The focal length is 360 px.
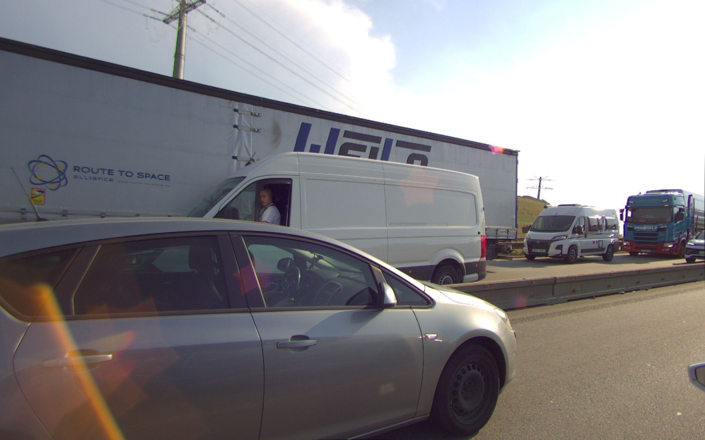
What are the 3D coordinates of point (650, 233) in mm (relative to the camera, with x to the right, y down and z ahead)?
(16687, 612, 20463)

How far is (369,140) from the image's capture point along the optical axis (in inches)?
357

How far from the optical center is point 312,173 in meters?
5.56

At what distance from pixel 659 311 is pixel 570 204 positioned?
1106 centimetres

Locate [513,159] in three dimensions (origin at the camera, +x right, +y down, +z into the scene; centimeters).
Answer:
(532, -204, 1216)

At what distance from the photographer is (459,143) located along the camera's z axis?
10.8 metres

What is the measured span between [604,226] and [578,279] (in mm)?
11831

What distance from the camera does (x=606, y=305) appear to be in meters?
6.79

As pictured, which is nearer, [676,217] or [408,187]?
[408,187]

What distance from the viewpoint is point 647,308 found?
671 cm

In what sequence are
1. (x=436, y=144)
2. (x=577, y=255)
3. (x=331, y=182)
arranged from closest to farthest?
(x=331, y=182) → (x=436, y=144) → (x=577, y=255)

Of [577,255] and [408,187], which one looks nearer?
[408,187]

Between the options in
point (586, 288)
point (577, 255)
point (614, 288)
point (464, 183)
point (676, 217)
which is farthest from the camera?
point (676, 217)

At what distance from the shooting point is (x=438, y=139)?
10367 mm

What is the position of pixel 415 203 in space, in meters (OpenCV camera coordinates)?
(1.09, -0.33, 6.58)

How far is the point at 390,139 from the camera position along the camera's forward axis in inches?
374

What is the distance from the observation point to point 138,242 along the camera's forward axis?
173 centimetres

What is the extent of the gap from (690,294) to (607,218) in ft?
36.8

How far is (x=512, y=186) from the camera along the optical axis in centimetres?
1217

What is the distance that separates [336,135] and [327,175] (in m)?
3.29

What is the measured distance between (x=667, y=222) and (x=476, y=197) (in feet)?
62.8

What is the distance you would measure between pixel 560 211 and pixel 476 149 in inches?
305
